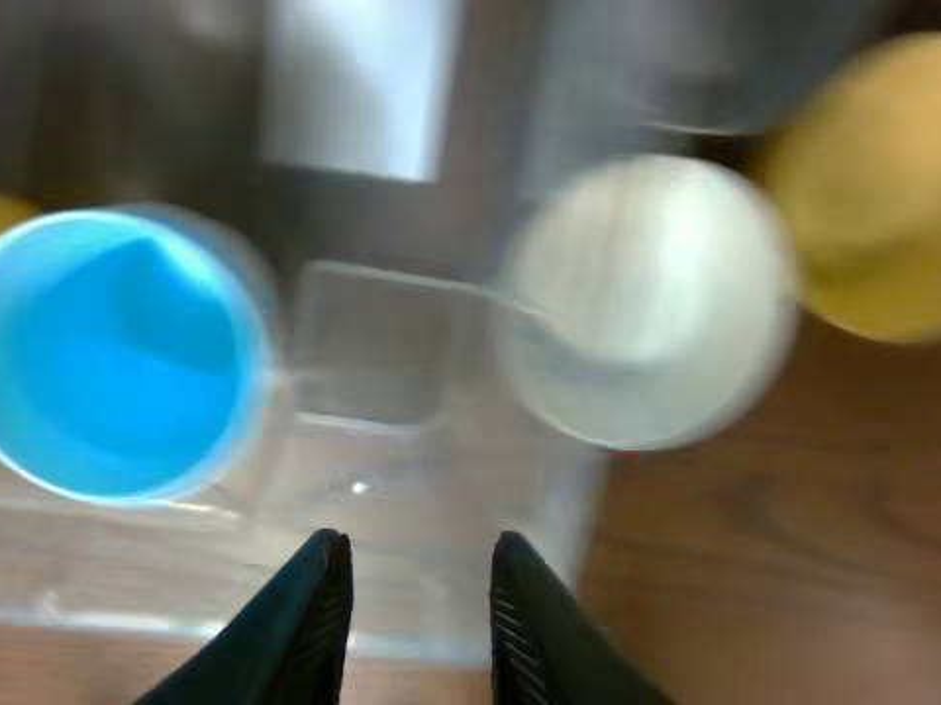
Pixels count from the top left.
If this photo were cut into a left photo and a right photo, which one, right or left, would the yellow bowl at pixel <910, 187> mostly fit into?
right
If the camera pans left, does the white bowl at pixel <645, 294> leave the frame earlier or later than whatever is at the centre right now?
earlier
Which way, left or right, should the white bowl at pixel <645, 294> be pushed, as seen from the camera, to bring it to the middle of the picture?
left
